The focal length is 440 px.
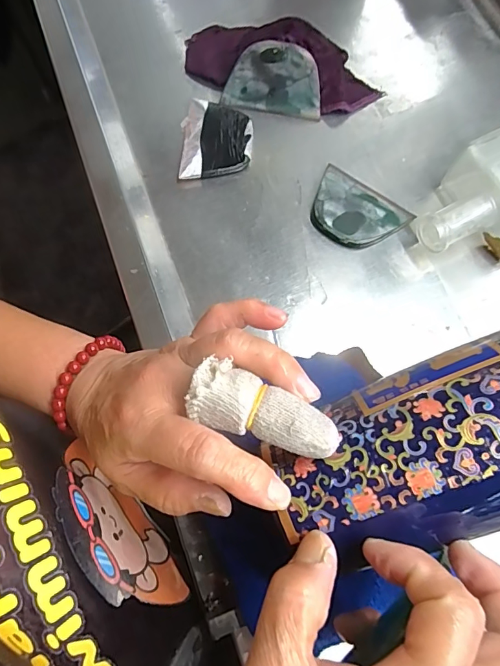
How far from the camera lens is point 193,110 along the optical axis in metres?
0.40

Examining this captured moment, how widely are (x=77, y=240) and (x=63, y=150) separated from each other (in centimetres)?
24.4

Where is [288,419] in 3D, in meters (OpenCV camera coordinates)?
(0.016, 0.037, 0.183)

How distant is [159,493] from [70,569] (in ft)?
0.18

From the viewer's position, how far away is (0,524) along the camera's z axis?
0.18 metres

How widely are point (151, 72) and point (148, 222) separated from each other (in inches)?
6.68

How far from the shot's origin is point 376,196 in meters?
0.38

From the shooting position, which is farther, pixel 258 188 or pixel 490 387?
pixel 258 188

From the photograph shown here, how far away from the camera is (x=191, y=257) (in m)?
0.36

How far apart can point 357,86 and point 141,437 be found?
0.39 meters

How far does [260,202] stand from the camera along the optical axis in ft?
1.24

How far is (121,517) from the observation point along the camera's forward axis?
277mm

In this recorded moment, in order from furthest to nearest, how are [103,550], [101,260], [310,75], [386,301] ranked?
[101,260]
[310,75]
[386,301]
[103,550]

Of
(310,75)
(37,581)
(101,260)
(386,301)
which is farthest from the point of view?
(101,260)

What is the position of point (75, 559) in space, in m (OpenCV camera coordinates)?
(-0.086, 0.112, 0.205)

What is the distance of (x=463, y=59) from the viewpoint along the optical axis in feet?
1.47

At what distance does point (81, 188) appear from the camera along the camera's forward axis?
40.49 inches

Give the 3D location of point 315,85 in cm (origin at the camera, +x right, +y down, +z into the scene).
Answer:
(5.8, -21.8, 40.2)

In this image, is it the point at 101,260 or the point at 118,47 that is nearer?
the point at 118,47

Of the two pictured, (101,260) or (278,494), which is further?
(101,260)

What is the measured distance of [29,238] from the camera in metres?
1.04

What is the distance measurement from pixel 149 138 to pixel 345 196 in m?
0.18

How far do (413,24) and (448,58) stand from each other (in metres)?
0.06
